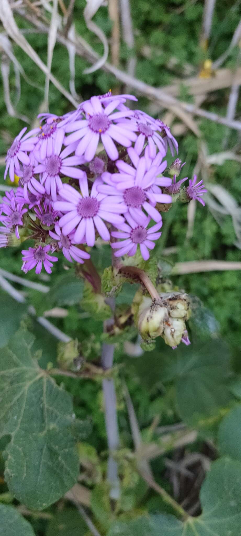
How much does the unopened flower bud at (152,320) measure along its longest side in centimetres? About 2.1 cm
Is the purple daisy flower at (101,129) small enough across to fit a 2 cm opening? No
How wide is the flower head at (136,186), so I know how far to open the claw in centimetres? About 3.8 cm
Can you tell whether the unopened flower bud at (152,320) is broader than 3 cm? No
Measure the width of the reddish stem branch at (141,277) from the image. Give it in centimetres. About 0.5 cm
